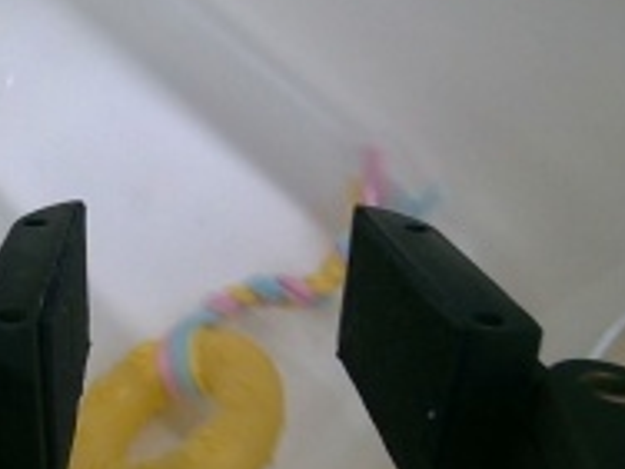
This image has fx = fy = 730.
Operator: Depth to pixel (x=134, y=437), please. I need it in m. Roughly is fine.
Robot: 0.23
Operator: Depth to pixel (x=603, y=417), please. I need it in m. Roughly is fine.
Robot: 0.07
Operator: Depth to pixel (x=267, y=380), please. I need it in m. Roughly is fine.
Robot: 0.24
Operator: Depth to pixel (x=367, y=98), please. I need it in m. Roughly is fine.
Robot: 0.27
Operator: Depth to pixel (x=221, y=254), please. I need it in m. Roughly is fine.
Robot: 0.26
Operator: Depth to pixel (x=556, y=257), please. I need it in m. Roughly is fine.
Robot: 0.28
